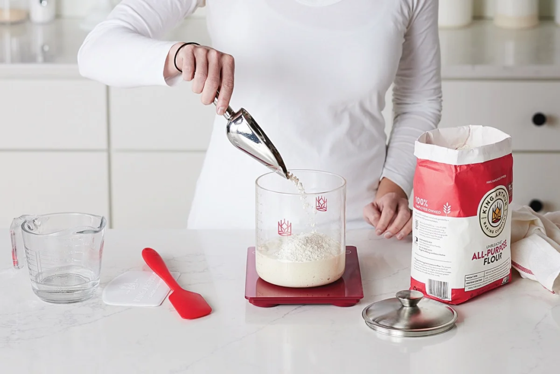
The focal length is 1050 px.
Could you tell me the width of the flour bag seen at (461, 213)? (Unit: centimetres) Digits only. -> 14.1
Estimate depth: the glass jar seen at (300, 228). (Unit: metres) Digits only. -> 1.614
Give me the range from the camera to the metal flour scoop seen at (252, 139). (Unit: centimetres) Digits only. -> 162.5
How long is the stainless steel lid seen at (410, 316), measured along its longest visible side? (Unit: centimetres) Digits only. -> 13.6
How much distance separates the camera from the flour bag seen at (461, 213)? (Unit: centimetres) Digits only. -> 151.2
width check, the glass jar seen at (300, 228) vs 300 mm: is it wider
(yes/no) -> no
